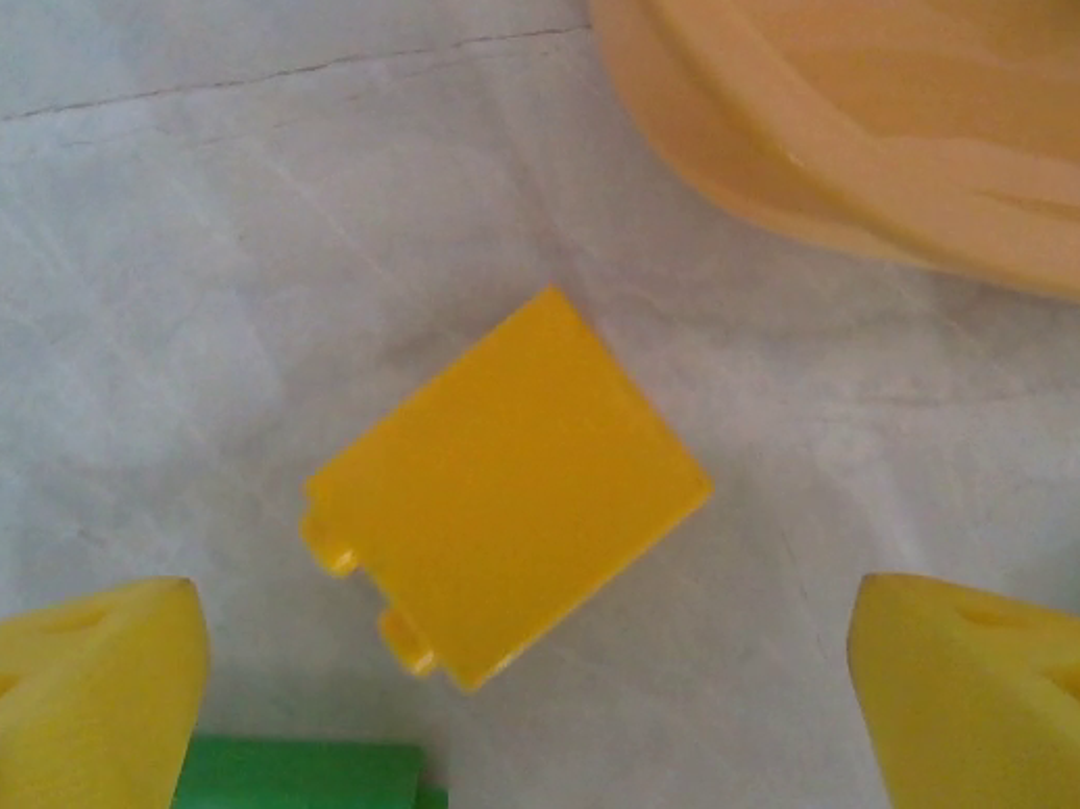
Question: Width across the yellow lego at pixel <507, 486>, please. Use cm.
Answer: 3.9

